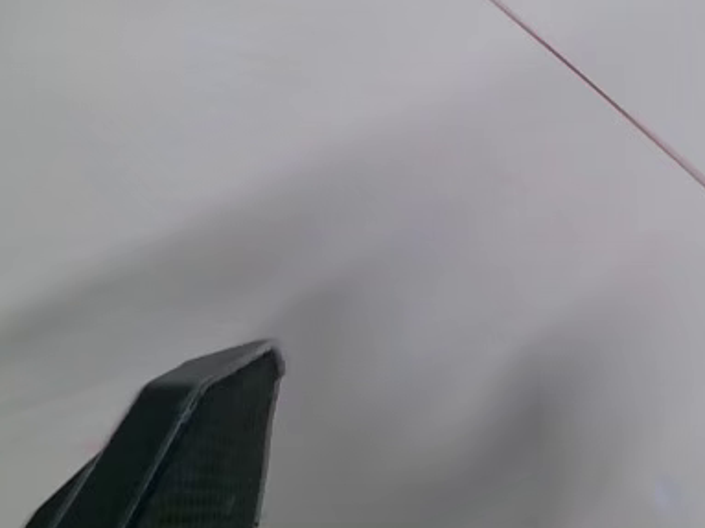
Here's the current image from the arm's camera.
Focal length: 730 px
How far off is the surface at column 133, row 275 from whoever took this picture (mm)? The depth is 190 millimetres.
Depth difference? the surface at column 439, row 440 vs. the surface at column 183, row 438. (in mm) Roughly 105 millimetres.
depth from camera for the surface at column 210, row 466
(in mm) It's 75 millimetres away.
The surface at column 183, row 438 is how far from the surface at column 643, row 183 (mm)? Just about 210 millimetres.
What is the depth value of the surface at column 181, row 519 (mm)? Depth: 68 millimetres.
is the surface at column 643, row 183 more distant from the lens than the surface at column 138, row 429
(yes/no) Yes.
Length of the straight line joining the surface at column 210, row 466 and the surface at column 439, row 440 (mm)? 108 millimetres or so.
